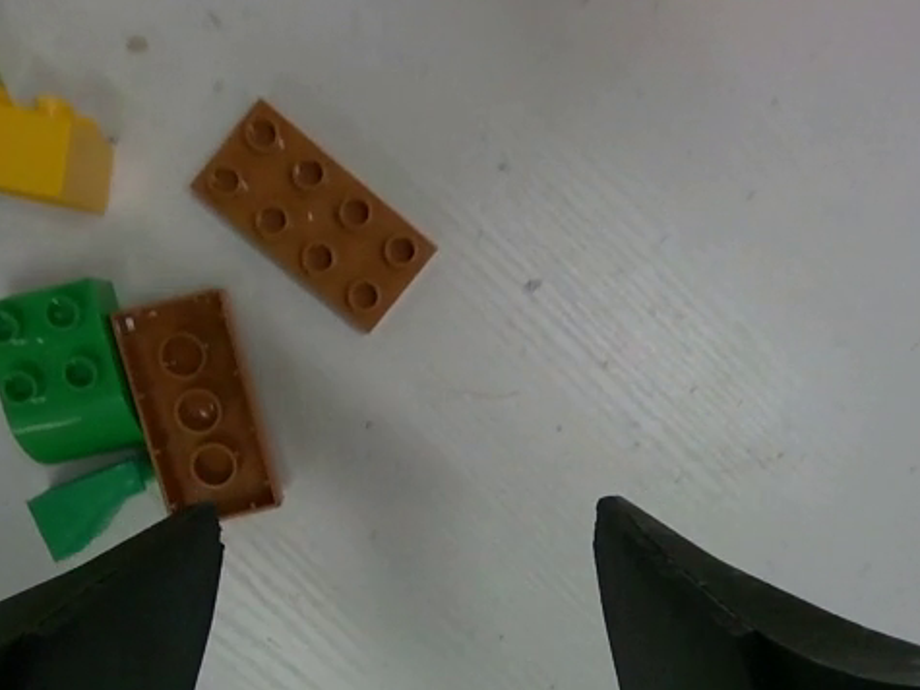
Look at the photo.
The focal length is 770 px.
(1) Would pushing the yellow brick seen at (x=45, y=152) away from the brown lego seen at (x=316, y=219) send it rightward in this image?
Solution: no
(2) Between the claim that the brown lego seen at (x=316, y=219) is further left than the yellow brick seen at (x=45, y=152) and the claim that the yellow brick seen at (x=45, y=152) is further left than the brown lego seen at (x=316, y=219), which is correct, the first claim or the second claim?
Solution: the second claim
